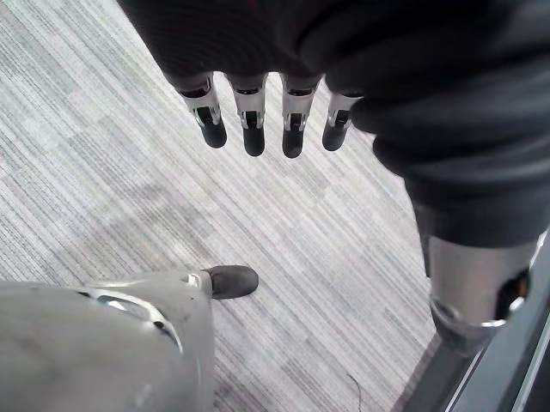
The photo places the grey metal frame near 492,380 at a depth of 53.3 centimeters.
